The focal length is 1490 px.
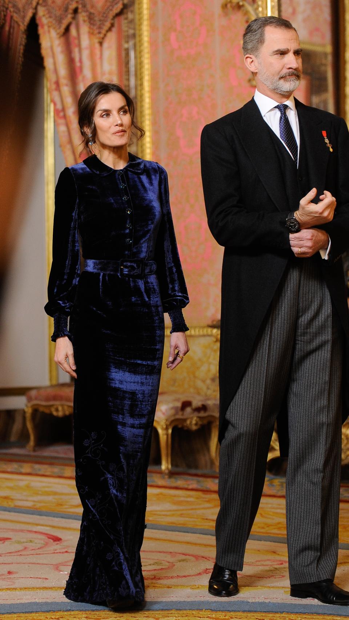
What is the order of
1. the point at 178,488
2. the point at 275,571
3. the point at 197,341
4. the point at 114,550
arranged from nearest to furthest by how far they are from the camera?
the point at 114,550, the point at 275,571, the point at 178,488, the point at 197,341

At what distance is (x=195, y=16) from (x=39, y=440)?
4.05 meters

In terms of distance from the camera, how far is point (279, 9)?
10250 mm

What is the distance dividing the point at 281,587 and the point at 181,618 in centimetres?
71

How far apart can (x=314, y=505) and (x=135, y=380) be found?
0.70 m

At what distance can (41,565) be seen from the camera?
18.9ft

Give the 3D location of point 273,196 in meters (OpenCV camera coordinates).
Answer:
(0.32, -0.36, 4.73)

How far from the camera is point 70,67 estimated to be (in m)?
12.4

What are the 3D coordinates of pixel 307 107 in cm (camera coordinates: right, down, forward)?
(45, -69, 506)

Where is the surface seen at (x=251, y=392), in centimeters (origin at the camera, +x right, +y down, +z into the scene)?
(25, 26, 477)

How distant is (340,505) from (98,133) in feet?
11.7

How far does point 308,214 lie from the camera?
14.6 feet

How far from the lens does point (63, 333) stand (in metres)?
4.79

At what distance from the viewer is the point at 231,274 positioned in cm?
490

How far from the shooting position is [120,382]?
471 centimetres

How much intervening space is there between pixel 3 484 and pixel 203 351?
2190 mm

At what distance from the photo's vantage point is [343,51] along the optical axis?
10.1 m

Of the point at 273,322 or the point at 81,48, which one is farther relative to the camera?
the point at 81,48

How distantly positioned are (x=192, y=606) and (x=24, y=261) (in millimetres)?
9183

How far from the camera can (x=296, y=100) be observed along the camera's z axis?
5129 millimetres

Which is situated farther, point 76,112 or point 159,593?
point 76,112

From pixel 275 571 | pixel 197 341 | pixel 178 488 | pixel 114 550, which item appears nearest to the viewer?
pixel 114 550

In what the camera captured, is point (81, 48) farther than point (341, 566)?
Yes
